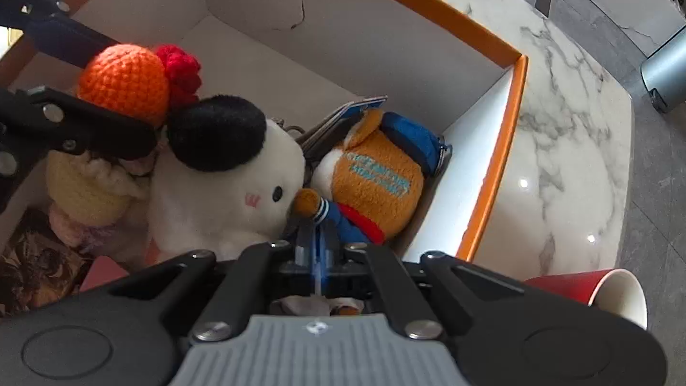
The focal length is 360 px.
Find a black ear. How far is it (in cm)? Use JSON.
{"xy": [217, 133], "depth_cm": 12.7}
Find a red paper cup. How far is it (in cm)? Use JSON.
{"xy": [588, 291], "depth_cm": 14.5}
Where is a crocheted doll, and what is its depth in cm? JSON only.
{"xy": [124, 88], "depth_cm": 11.5}
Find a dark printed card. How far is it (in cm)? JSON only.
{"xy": [33, 270], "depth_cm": 15.5}
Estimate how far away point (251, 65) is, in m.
0.254
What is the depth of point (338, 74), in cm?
24.6
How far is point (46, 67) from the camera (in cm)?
13.9
